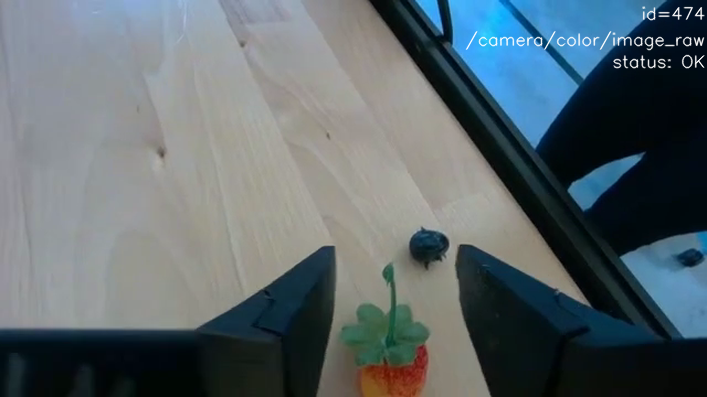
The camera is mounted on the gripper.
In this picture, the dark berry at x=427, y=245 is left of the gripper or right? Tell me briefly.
With respect to the fingers, the dark berry at x=427, y=245 is located on the right.
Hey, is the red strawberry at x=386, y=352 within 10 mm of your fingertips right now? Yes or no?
No
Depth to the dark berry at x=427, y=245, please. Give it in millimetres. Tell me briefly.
The dark berry at x=427, y=245 is at a depth of 139 mm.
